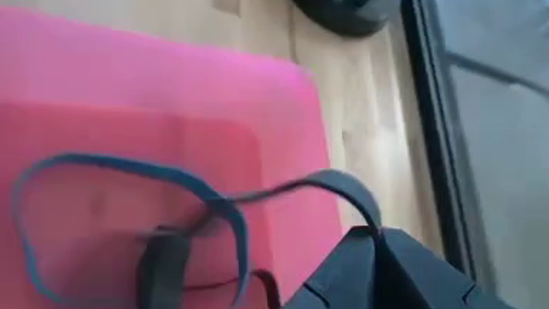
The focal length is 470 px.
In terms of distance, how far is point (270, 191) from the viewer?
1.051 ft

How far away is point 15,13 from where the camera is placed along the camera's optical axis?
0.767ft

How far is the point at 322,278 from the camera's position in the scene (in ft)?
0.252

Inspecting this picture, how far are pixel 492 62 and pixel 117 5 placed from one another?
223.0 cm

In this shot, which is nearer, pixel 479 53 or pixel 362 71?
pixel 362 71

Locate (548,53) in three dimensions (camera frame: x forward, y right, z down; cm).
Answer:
(251.2, 157.3, -58.3)

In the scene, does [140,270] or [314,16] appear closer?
[140,270]

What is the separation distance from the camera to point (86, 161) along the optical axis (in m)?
0.288

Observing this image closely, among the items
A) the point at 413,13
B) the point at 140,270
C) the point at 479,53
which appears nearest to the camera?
the point at 140,270

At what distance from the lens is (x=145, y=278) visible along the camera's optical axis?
25.8cm

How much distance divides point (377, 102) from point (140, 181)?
0.741 feet

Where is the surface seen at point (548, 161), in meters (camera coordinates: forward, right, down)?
(2.102, 1.326, 0.032)

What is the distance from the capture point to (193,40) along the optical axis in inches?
13.95

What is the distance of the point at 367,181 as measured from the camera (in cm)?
38.3

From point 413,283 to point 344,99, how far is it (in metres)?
0.340

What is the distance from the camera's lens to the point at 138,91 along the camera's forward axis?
0.304 m

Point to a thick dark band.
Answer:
(155, 279)

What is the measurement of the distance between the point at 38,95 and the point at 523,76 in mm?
2492
